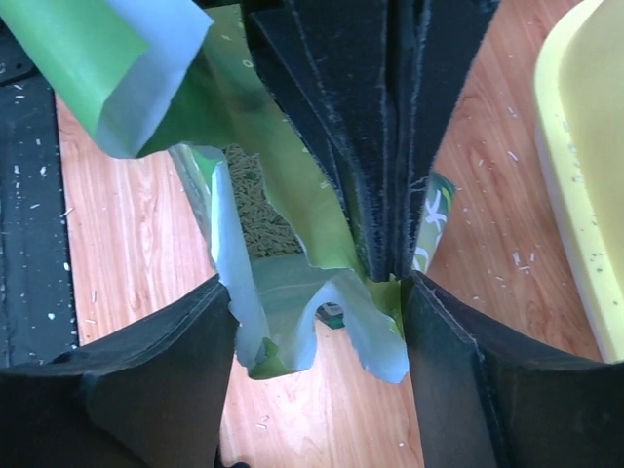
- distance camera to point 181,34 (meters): 0.071
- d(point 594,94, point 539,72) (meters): 0.044
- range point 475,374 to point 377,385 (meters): 0.245
